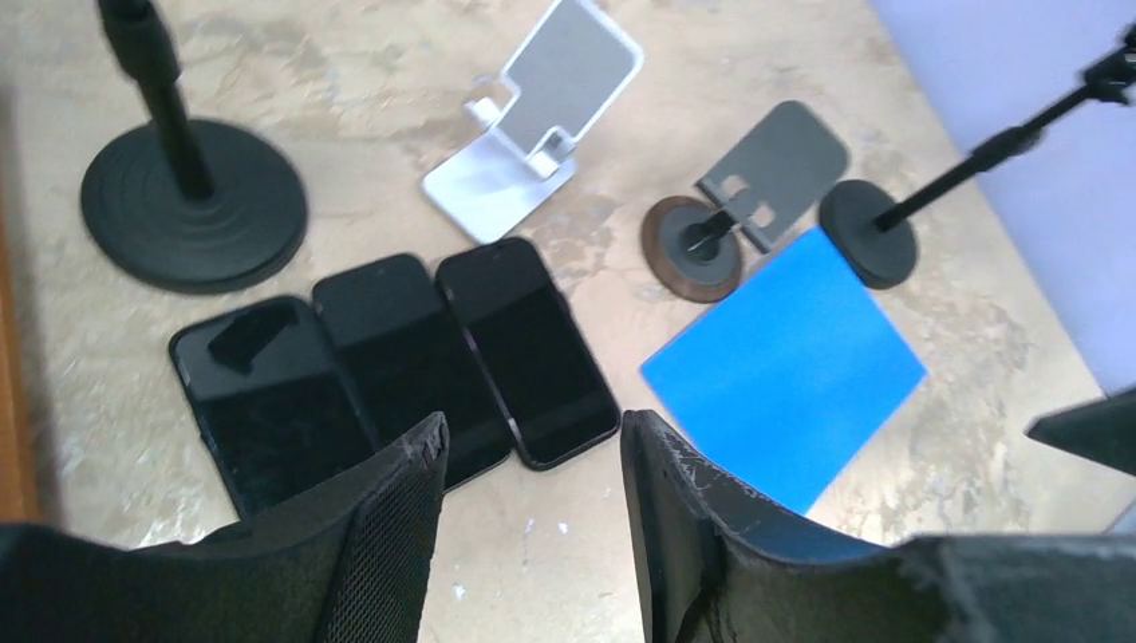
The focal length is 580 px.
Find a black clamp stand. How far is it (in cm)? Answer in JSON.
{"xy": [194, 204], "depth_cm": 32.0}
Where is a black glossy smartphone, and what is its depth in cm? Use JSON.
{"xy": [286, 436], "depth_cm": 30.7}
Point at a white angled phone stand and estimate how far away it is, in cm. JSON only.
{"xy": [570, 70], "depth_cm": 35.0}
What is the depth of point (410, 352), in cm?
34.7
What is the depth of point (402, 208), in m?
0.387
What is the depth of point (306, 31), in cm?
40.5
